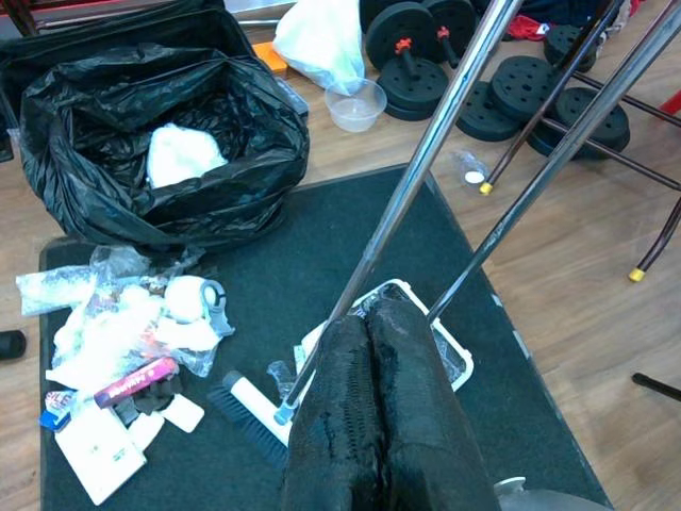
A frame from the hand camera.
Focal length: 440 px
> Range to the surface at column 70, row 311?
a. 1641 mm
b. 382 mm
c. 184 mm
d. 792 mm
d. 792 mm
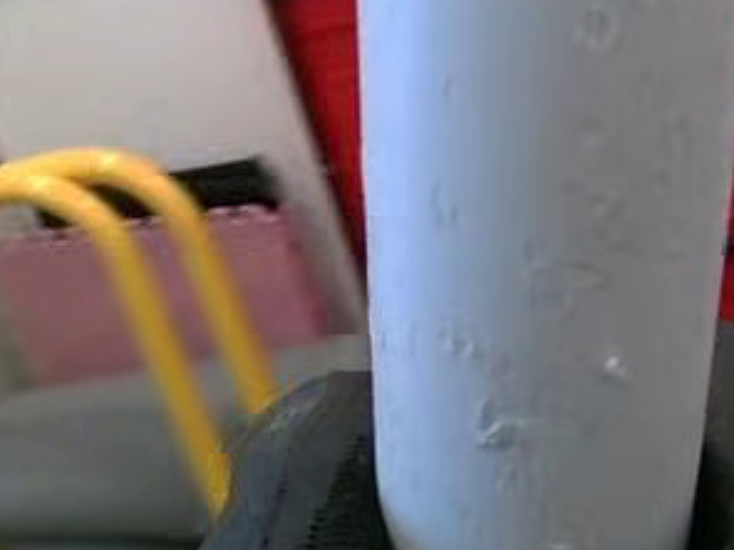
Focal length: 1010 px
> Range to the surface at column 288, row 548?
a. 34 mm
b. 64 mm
b. 64 mm
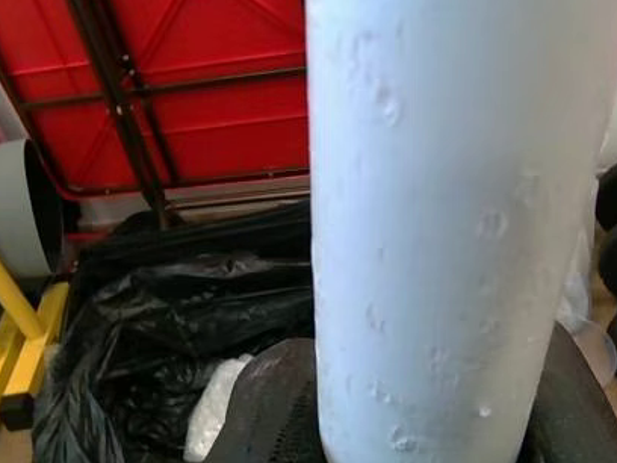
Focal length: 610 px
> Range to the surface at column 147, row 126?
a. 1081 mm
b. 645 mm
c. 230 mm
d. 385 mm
a. 1081 mm
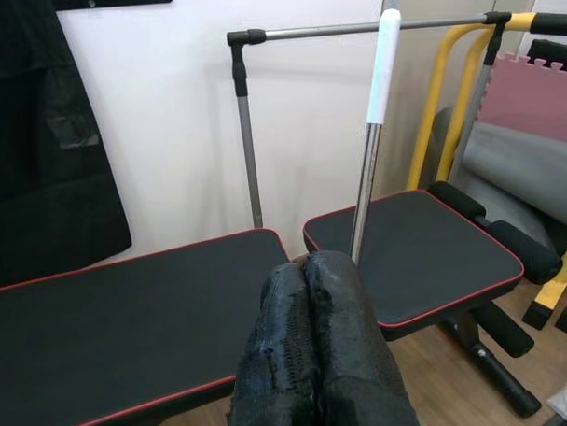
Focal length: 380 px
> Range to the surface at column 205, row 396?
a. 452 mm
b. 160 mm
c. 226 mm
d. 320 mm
a. 452 mm
